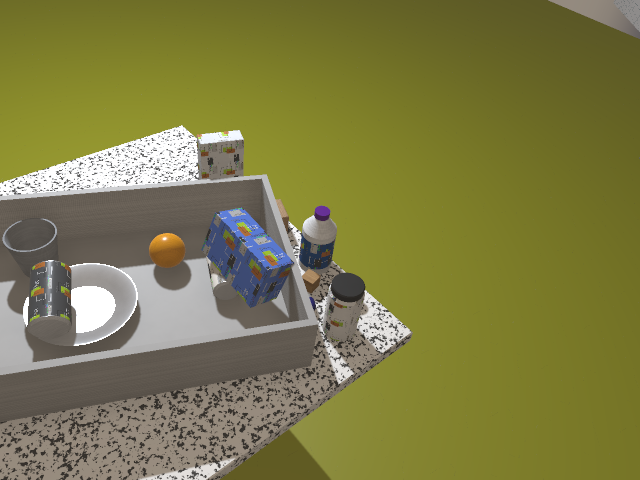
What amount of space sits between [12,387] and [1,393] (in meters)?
0.020

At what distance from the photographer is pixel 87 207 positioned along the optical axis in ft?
3.568

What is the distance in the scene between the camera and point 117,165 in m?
1.326

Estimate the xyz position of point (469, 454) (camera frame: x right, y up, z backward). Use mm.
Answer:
(463, -665, -1725)

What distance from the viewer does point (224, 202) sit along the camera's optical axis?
1174 mm

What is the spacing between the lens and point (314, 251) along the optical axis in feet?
3.603

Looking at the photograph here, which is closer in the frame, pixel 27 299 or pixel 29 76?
pixel 27 299

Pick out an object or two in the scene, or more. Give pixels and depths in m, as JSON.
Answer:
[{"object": "bottle", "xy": [317, 241], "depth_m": 1.079}, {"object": "block", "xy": [311, 280], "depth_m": 1.091}]

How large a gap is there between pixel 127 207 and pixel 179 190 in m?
0.108

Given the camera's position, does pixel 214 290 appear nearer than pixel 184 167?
Yes

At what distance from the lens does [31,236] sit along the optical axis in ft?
3.482

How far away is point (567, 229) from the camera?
2.588m

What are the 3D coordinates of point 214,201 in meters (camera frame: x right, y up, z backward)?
(-0.221, 0.081, -1.165)

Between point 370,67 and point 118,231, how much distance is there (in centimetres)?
274.5

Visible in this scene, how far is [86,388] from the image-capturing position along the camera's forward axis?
2.783 ft

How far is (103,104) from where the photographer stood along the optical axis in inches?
114.37

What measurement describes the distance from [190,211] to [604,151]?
275.2cm
